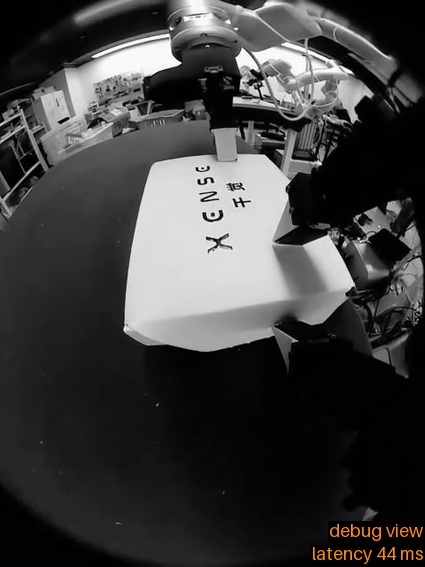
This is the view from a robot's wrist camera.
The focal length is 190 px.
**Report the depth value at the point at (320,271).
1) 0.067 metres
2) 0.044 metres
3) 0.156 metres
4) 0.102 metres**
4)

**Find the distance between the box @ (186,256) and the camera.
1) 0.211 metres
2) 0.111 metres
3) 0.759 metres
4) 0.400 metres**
2)

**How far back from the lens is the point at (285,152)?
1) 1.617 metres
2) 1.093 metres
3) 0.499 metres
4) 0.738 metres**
2)

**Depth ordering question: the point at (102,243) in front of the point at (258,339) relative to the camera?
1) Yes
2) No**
2)

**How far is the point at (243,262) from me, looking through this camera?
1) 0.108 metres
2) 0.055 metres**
1)

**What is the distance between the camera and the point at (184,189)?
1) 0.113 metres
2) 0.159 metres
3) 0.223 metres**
2)

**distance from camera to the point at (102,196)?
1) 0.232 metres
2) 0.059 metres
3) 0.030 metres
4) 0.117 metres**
1)

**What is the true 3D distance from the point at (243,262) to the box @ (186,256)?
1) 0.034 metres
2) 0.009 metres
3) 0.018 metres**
1)

